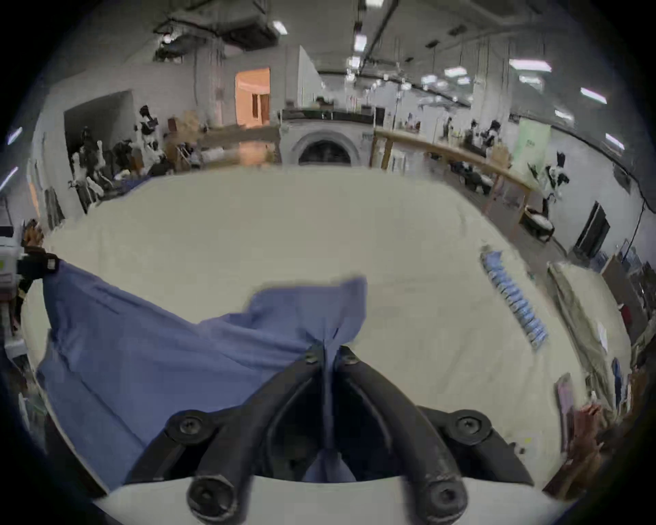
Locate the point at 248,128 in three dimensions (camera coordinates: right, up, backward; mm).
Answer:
(-556, 936, -1071)

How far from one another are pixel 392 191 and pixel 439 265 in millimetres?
361

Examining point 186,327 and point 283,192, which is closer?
point 186,327

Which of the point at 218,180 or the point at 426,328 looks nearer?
the point at 426,328

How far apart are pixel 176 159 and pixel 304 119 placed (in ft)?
13.25

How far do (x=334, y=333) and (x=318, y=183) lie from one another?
0.54 meters

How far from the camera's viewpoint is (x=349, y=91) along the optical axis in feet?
16.77

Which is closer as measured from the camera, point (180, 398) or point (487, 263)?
point (180, 398)

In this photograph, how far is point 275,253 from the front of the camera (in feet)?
1.11

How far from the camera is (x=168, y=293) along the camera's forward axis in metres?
0.25

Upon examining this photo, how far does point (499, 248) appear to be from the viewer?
1.377 feet

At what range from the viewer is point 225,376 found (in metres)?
0.15

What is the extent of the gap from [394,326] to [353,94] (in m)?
7.84

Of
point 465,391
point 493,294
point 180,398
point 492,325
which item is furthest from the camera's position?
point 493,294

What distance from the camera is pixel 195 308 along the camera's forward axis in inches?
9.40

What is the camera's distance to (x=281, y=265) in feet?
1.04

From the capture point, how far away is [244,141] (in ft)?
3.87

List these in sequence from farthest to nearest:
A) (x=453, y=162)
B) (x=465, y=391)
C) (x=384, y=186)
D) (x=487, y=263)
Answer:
(x=453, y=162) → (x=384, y=186) → (x=487, y=263) → (x=465, y=391)

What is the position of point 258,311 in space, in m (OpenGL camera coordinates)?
(-0.080, -0.056, -0.210)

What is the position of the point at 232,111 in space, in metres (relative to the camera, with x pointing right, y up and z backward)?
(-2.914, 4.621, -4.269)

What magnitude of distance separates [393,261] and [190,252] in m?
0.40

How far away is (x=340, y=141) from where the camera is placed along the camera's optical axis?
1070mm

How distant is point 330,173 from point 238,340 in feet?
2.25
